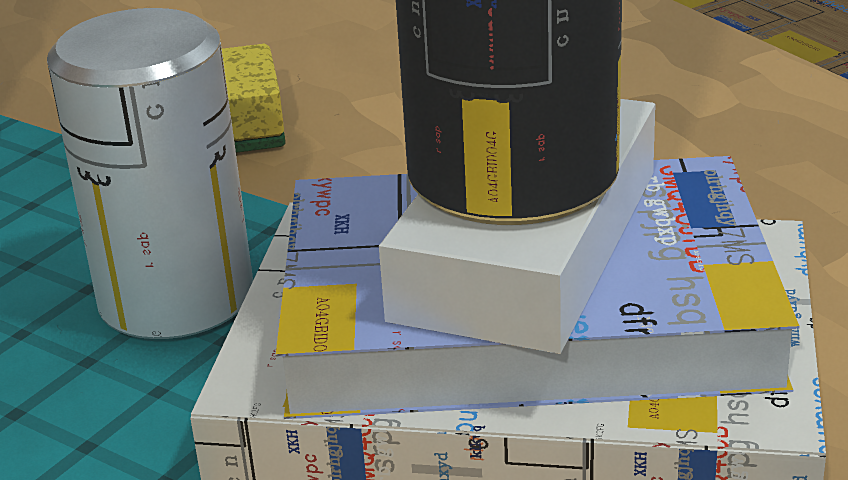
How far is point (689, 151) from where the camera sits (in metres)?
0.72

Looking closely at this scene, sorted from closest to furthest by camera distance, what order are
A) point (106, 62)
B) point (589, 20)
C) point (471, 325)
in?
point (589, 20) → point (471, 325) → point (106, 62)

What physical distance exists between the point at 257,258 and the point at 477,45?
9.04 inches

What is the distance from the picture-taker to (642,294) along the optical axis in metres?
0.51

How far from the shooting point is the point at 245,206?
0.70m

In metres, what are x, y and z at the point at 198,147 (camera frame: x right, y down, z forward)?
(-0.086, -0.035, 0.566)

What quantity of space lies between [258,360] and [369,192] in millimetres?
86

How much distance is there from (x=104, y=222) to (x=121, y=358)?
59mm

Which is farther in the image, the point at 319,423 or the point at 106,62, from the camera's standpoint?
the point at 106,62

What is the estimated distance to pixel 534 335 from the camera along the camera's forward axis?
484mm

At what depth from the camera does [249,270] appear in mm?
620

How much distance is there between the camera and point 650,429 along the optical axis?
1.619 ft

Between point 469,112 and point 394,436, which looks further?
point 394,436

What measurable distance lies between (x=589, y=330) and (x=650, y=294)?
0.03 meters

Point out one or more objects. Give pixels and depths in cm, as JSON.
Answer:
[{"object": "can", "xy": [153, 170], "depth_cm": 56.1}]

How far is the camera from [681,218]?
554 millimetres

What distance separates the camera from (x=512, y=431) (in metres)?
0.50

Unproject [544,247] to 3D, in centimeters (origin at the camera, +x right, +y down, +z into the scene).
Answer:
(3.9, 0.2, 48.1)
